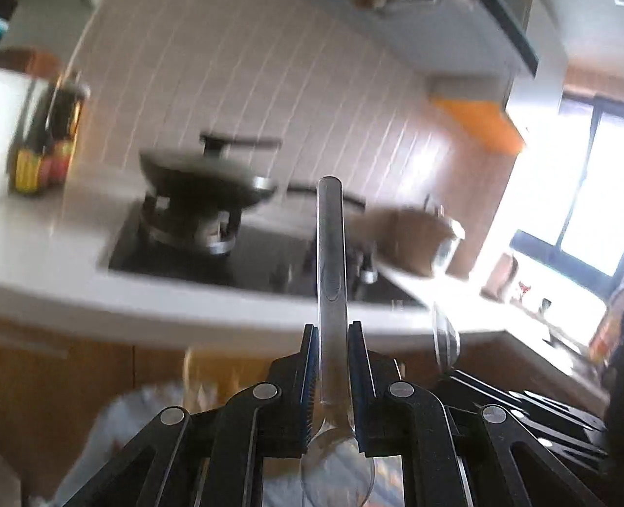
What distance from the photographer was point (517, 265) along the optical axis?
3.692ft

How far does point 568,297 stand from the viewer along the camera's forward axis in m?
1.084

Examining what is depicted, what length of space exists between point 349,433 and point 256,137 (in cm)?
87.7

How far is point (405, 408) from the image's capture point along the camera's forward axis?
0.226 ft

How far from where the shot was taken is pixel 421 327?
1.954ft

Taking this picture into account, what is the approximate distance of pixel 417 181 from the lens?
119.8cm

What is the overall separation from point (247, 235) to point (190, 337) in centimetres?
42.8

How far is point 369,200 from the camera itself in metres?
1.126

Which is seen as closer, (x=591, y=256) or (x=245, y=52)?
(x=245, y=52)

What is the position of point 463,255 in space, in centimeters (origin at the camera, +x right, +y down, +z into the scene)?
(76.4, 0.7, 138.4)

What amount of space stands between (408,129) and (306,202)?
509 mm

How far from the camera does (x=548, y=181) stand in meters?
1.258

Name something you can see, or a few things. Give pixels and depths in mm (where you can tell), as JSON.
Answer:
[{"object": "white counter", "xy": [32, 249]}, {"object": "tan basket", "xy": [198, 376], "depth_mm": 248}, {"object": "patterned cloth", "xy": [105, 429], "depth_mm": 240}, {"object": "condiment bottles", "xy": [44, 151]}, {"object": "clear plastic spoon", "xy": [331, 278]}]

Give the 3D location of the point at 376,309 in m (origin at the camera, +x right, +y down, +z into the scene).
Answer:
(0.133, 0.116, 0.604)

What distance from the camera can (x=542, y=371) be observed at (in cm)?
68.5

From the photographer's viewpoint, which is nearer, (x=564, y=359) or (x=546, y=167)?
(x=564, y=359)

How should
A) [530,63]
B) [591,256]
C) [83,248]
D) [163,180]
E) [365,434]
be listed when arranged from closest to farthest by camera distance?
[365,434] → [83,248] → [163,180] → [530,63] → [591,256]

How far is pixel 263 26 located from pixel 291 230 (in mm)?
674
